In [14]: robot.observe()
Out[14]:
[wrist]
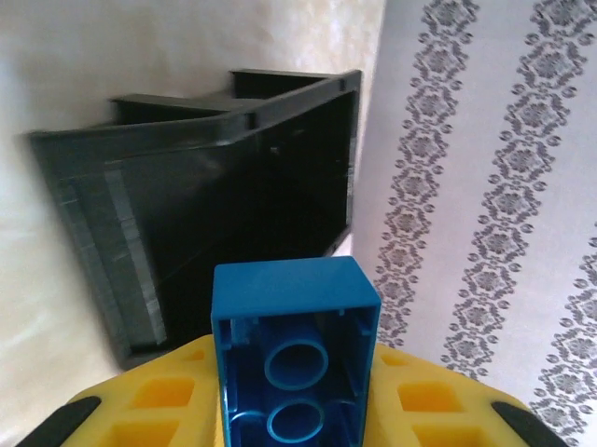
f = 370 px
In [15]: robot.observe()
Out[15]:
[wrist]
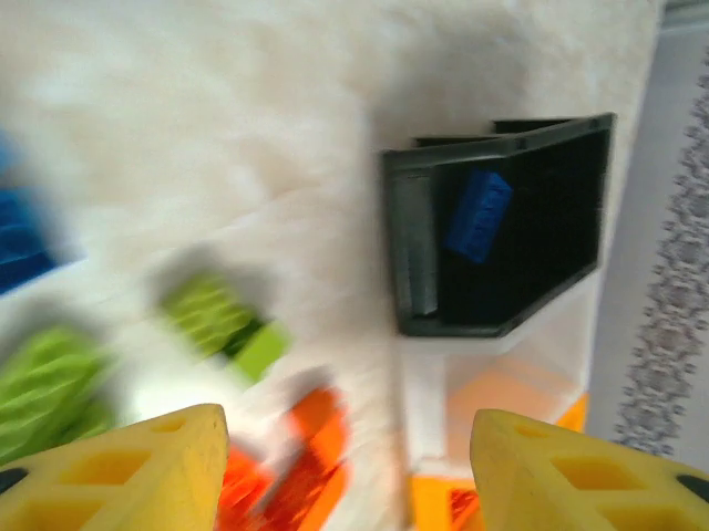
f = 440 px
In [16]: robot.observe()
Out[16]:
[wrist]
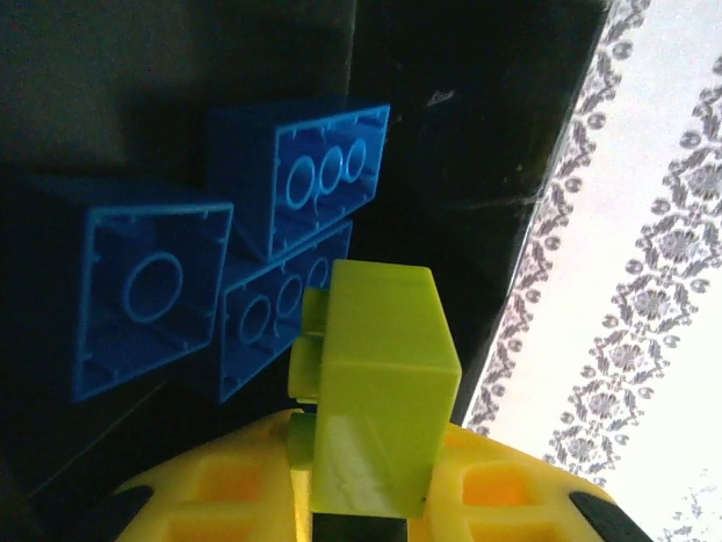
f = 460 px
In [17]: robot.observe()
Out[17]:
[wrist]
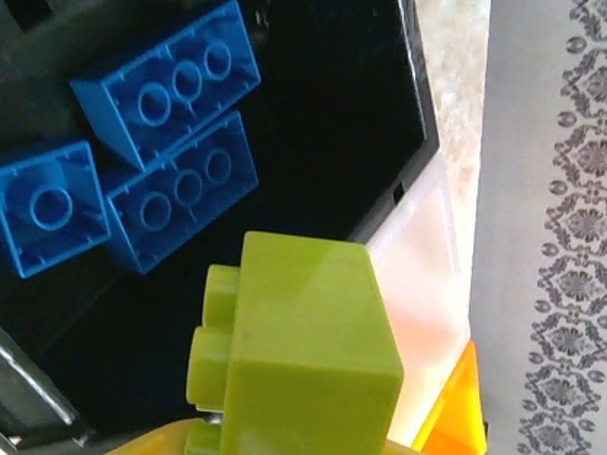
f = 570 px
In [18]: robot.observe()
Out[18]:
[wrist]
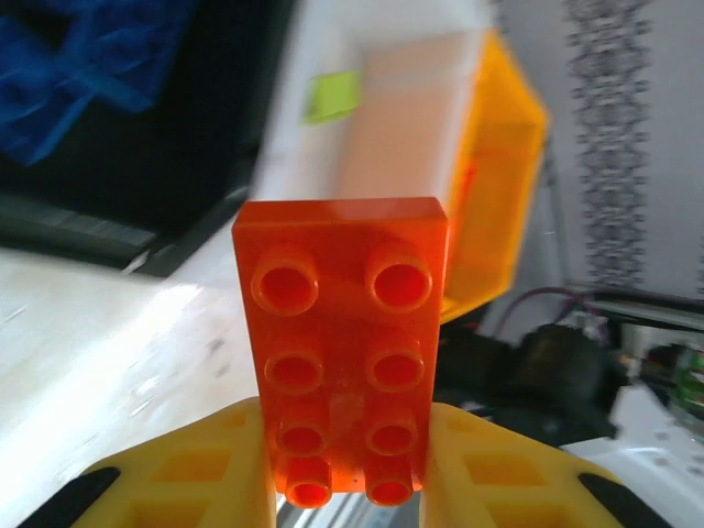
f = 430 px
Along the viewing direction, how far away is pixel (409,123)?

Approx. 262 mm

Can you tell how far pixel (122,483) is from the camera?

Approx. 60 mm

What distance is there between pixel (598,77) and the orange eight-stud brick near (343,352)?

Approx. 516 mm

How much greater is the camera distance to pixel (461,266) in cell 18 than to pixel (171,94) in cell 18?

Approx. 175 mm

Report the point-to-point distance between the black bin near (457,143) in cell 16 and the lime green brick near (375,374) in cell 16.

Approx. 102 mm

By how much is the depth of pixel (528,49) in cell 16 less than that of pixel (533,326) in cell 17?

449 mm

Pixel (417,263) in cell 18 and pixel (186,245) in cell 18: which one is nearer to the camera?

Pixel (417,263) in cell 18

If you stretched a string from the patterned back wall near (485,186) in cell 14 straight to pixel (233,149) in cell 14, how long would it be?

Approx. 411 mm

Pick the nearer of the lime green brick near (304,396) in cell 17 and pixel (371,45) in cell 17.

The lime green brick near (304,396) in cell 17

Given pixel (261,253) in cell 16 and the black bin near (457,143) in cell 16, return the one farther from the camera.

The black bin near (457,143) in cell 16

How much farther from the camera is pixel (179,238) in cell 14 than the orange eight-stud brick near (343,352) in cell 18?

160 mm

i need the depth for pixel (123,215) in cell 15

Approx. 193 mm

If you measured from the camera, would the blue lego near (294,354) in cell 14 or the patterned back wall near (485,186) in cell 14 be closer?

The blue lego

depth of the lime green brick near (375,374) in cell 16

Approx. 65 mm

